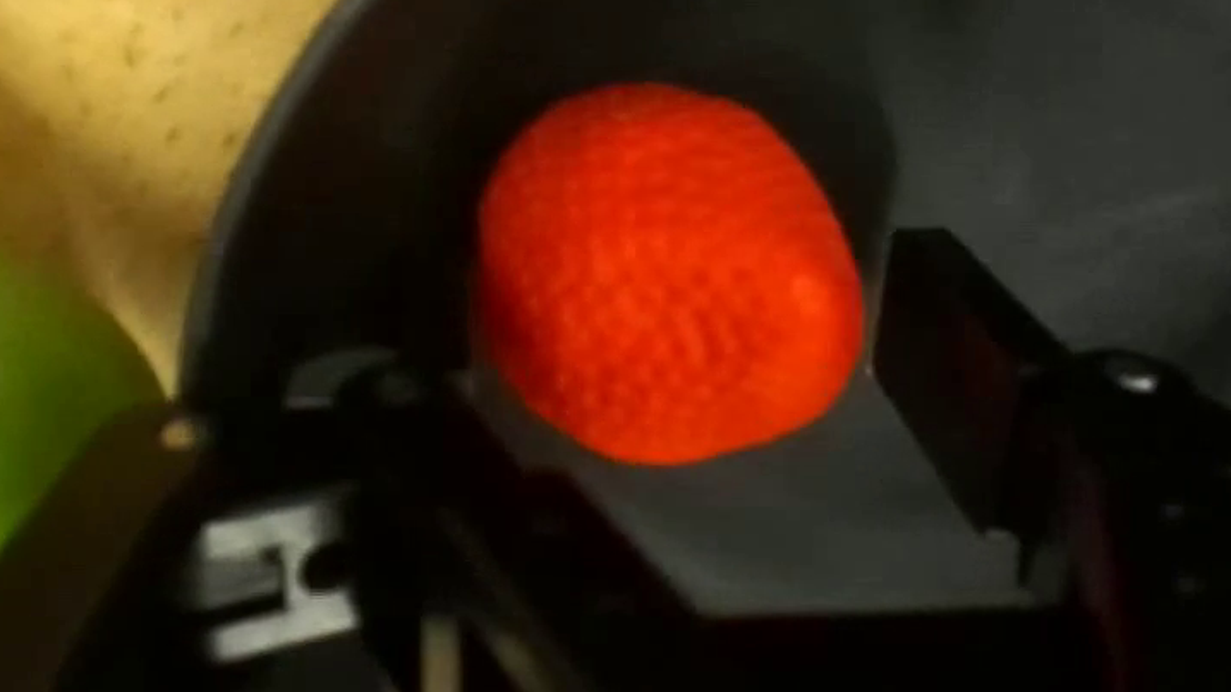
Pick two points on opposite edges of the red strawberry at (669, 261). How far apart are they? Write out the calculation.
Actual span ≈ 4.4 cm
Opposite edges: (669, 86), (669, 466)
Span in the image = 466 - 86 = 380 px
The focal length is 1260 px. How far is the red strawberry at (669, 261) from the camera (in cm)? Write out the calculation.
Distance from the camera = focal length · actual span / span in the image = 1260 · 4.4 / 380 = 14.6 cm
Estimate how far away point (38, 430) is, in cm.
12.6
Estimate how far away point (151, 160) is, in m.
0.160
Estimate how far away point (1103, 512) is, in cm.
9.5
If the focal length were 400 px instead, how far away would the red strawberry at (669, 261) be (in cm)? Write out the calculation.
Distance from the camera = focal length · actual span / span in the image = 400 · 4.4 / 380 = 4.6 cm
